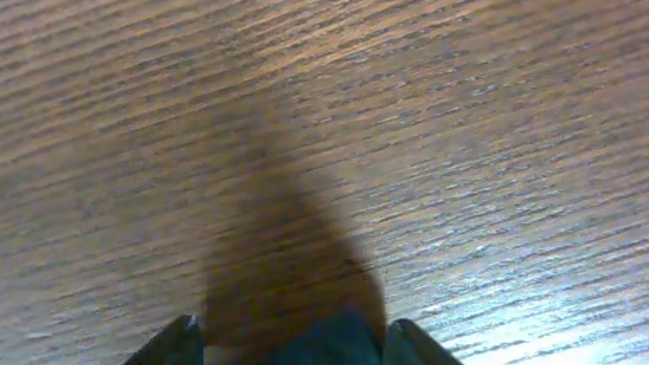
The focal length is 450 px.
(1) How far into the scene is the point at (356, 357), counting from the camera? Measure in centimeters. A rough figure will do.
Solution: Approx. 10 cm
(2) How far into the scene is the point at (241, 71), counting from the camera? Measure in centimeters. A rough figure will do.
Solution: Approx. 10 cm
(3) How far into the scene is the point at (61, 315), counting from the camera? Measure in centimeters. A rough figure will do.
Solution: Approx. 10 cm
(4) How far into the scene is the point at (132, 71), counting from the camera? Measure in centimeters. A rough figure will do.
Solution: Approx. 10 cm
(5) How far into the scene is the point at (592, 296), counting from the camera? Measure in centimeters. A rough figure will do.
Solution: Approx. 11 cm
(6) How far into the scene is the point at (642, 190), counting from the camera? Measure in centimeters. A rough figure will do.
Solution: Approx. 11 cm
